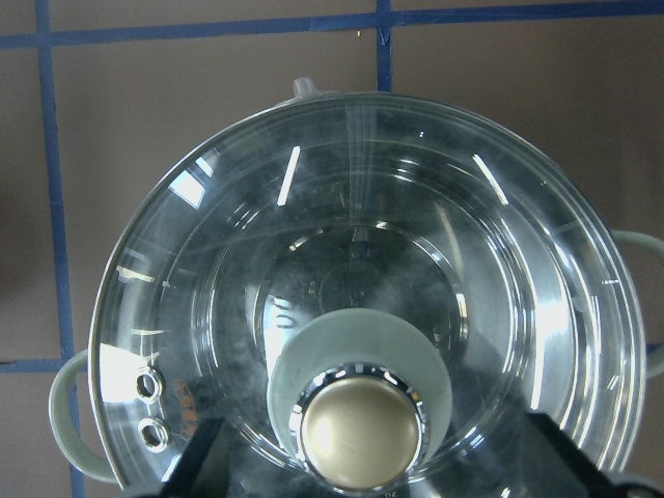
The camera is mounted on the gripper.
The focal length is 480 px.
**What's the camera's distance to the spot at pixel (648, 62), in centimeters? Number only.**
32

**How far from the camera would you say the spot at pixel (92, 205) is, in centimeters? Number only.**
35

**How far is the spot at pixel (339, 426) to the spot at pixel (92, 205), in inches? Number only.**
11

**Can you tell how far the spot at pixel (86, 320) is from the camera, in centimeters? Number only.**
35

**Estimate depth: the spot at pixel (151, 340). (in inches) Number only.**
9

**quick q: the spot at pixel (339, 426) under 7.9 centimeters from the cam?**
nope

